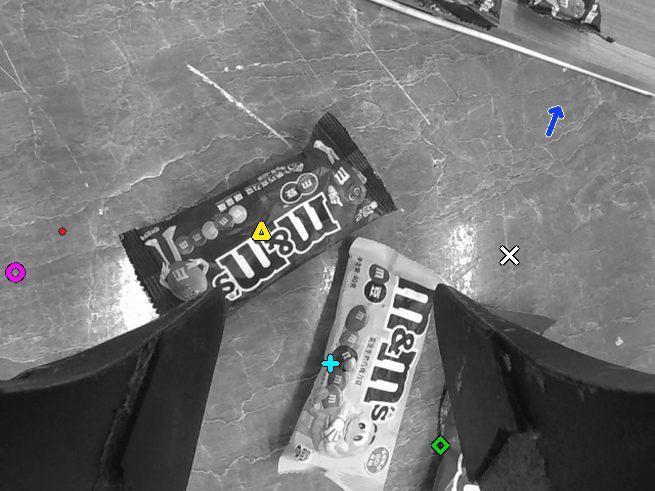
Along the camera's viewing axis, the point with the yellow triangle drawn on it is 20 cm out.
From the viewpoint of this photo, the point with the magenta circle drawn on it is 19 cm away.
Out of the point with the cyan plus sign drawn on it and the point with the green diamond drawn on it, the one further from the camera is the point with the green diamond drawn on it.
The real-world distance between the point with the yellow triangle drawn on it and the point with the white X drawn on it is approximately 17 cm.
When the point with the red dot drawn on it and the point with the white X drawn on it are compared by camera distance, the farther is the point with the white X drawn on it.
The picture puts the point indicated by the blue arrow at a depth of 28 cm.
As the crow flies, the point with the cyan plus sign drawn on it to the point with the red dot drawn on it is 15 cm.
